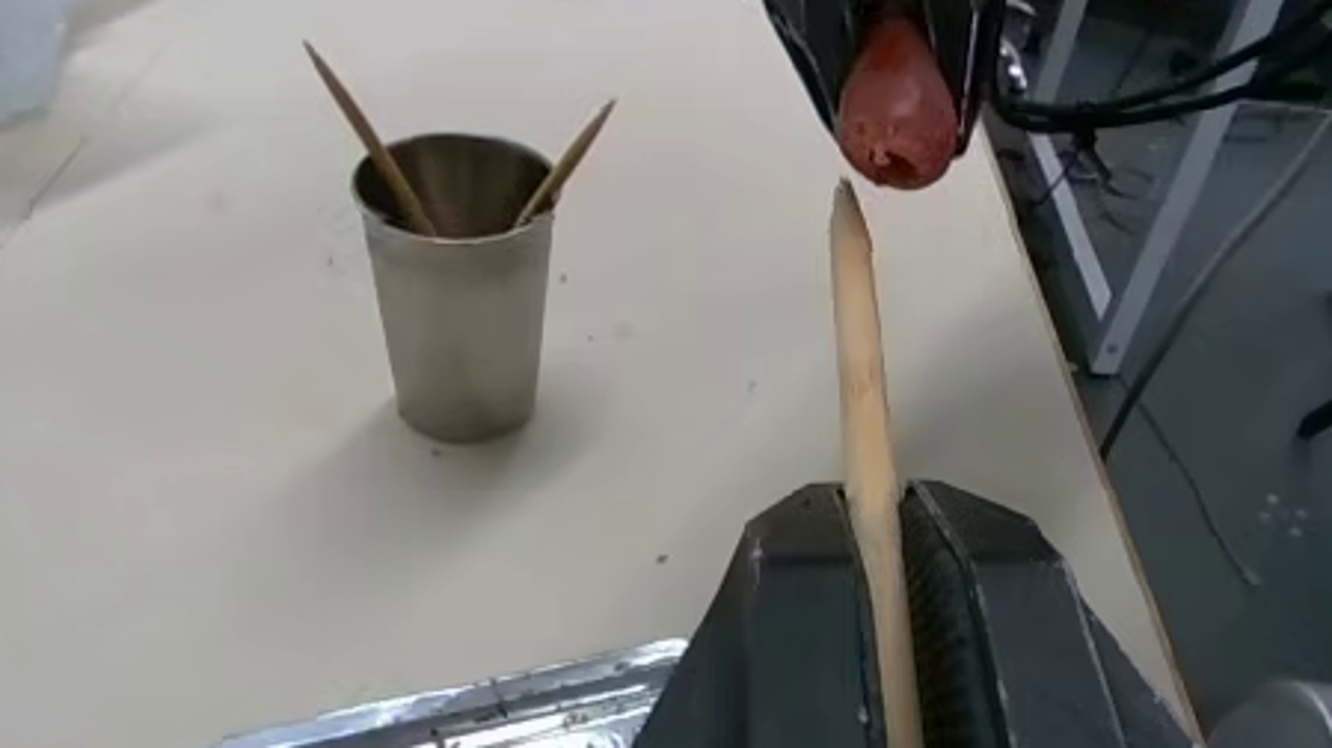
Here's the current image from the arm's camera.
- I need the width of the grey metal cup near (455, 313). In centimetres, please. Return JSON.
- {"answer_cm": 5.1}
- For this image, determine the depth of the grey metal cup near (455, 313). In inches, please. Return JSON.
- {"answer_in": 14.0}
